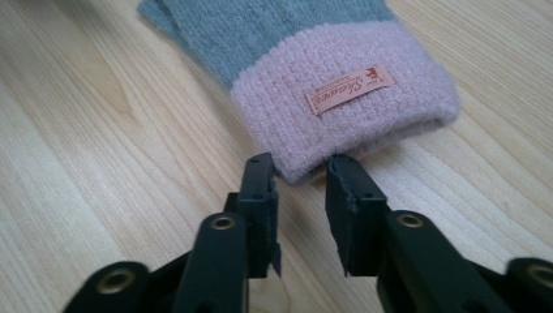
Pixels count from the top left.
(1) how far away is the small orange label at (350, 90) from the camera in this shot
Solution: 10.9 cm
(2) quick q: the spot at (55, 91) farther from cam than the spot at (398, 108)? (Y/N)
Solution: Y
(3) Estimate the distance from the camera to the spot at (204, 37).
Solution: 14.0 cm
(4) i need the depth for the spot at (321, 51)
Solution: 11.6 cm
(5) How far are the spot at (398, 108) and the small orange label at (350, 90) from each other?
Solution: 1.9 cm
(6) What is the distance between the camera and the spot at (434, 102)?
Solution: 10.7 cm
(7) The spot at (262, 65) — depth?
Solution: 12.6 cm
